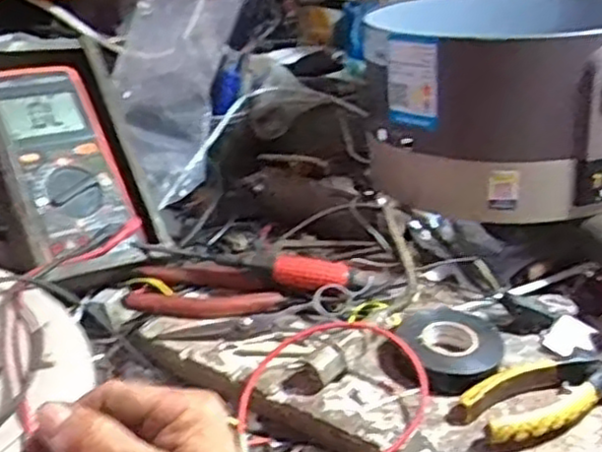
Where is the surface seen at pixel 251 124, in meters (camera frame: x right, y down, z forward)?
(-0.050, -0.103, 0.763)

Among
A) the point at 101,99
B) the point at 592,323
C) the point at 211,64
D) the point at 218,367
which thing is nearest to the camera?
the point at 218,367

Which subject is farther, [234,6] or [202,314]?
[234,6]

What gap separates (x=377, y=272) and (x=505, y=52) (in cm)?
20.3

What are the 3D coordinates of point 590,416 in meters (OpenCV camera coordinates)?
(0.187, 0.123, 0.473)

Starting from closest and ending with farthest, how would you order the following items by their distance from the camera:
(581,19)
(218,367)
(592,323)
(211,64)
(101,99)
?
(218,367), (592,323), (101,99), (211,64), (581,19)

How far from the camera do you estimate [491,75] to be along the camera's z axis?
549 millimetres

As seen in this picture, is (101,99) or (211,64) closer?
(101,99)

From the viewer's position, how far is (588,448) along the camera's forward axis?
44.7 centimetres

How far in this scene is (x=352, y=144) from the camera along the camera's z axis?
0.735 meters

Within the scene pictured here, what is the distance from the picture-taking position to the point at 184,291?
1.875 feet

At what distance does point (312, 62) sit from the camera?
0.897 meters

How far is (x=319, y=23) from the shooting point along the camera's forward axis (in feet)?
2.939

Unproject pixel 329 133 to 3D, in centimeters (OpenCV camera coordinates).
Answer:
(2.9, -9.3, 75.1)

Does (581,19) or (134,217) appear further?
(581,19)

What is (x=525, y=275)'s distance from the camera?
1.988 ft

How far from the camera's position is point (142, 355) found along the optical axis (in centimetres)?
52.2

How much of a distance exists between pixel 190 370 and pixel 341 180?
0.282 m

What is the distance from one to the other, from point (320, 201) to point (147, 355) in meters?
0.204

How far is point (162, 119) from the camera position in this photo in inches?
27.00

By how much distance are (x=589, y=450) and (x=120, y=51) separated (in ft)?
1.869

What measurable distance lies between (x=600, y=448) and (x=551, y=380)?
5.7 cm

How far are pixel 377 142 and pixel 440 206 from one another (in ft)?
0.251
